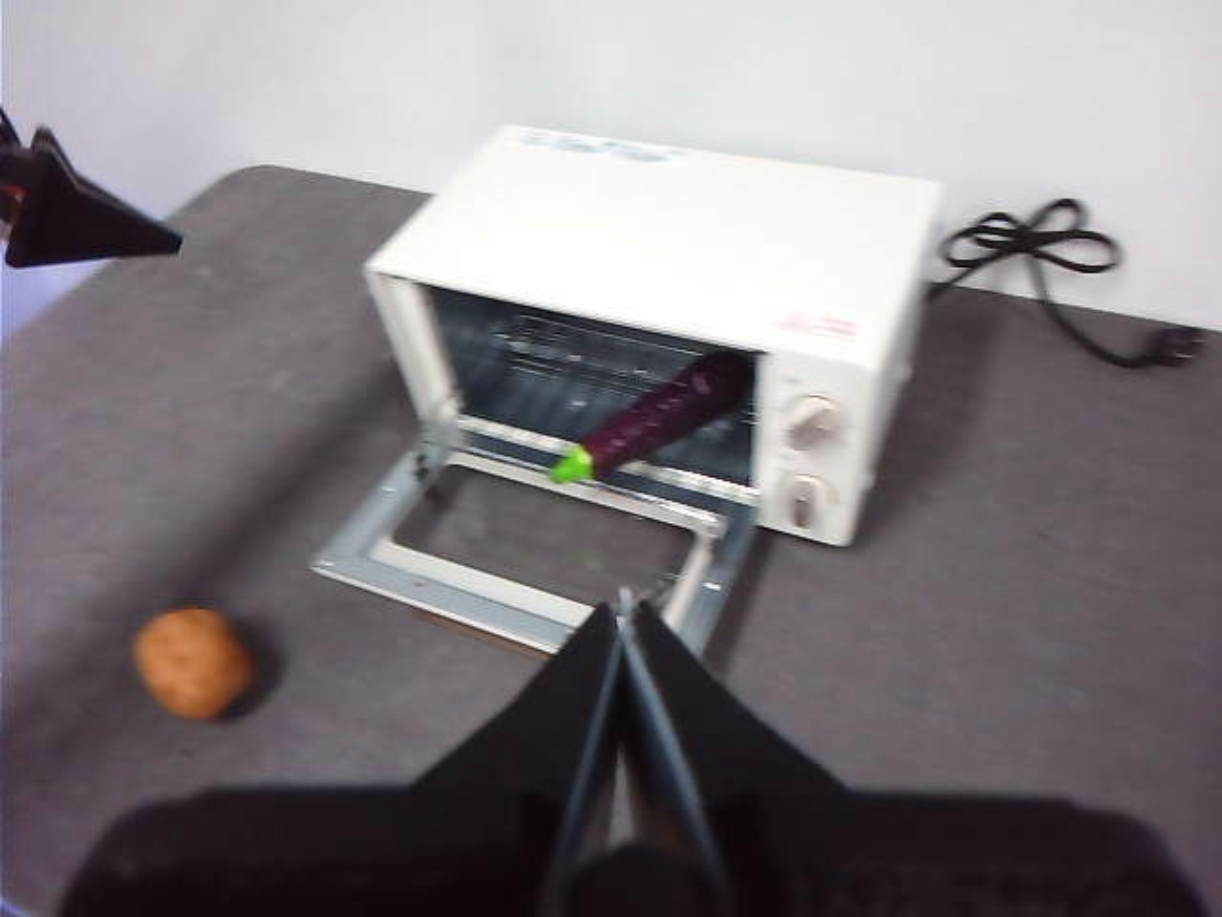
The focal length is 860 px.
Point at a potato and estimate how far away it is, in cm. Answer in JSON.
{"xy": [193, 663], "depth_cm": 57.2}
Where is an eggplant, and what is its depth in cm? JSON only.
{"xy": [711, 386], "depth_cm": 60.9}
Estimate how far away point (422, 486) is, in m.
0.685
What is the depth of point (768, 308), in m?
0.534
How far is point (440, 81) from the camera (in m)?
0.921
